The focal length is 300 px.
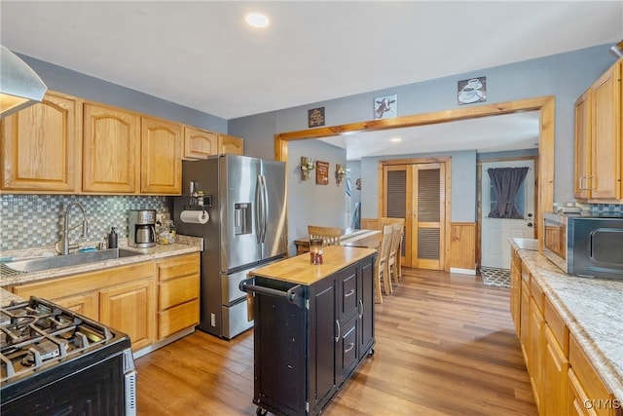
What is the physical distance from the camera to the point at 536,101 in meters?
2.22

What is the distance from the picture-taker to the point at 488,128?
3.91m

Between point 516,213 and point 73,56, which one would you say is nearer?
point 73,56

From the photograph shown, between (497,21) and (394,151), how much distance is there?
12.8 feet

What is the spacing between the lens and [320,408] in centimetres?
176

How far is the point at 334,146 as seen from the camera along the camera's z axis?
521 cm

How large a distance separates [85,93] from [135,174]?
2.58 ft

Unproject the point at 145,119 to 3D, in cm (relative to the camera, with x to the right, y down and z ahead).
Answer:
(-153, -82, 273)

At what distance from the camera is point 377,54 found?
84.7 inches

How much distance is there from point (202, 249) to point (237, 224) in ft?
1.43

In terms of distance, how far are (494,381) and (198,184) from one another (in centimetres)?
302

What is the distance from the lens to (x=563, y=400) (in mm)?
1245

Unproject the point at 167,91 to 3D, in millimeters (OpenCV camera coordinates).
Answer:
(-1409, -1146, 2906)

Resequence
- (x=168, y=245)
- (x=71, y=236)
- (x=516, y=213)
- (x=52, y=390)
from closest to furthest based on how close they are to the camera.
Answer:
(x=52, y=390), (x=71, y=236), (x=168, y=245), (x=516, y=213)

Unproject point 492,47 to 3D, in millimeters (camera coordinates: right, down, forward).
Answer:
(1249, -1111, 2049)

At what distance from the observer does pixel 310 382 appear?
5.47ft

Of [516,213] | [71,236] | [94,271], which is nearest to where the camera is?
[94,271]

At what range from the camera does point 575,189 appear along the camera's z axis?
2.09 metres

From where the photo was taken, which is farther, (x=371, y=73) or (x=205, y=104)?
(x=205, y=104)

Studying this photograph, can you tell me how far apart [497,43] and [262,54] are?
1.63 metres

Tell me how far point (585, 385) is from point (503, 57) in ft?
7.05

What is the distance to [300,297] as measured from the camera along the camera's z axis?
1.64 metres

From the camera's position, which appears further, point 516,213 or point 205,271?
point 516,213
